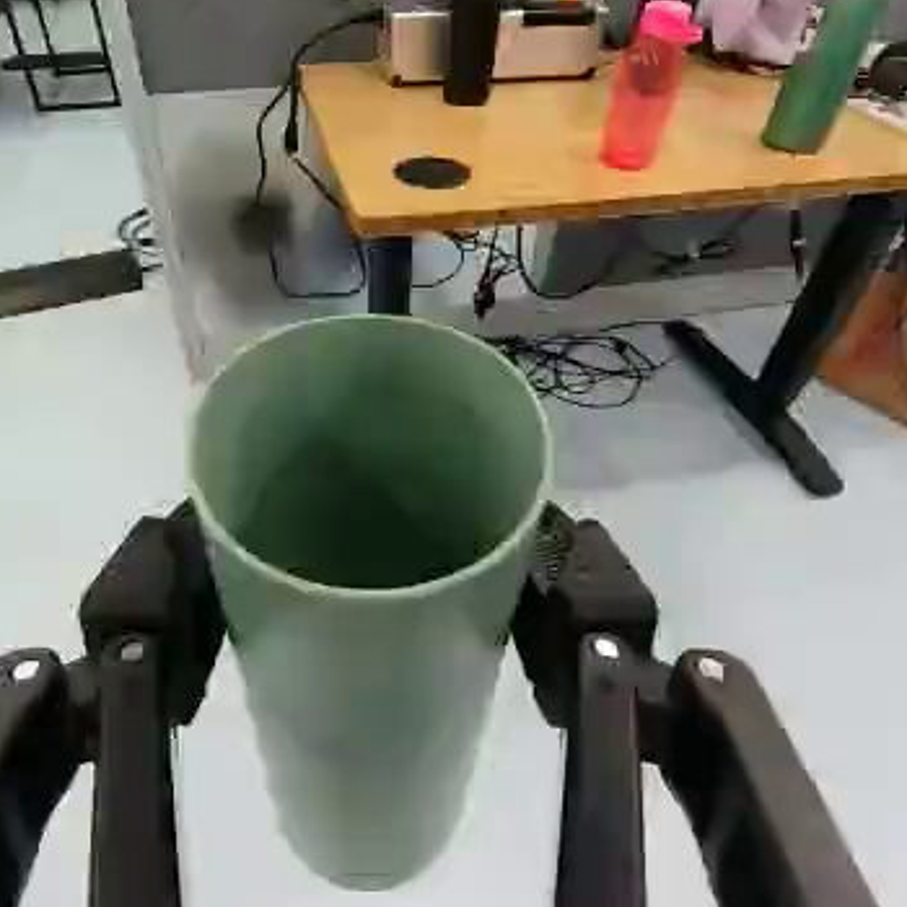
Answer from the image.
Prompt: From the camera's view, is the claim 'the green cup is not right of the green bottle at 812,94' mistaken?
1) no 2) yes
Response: 1

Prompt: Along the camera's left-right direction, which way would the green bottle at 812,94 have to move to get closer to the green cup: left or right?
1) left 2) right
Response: 1

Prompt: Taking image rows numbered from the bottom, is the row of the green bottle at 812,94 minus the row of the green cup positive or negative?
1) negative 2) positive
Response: 2

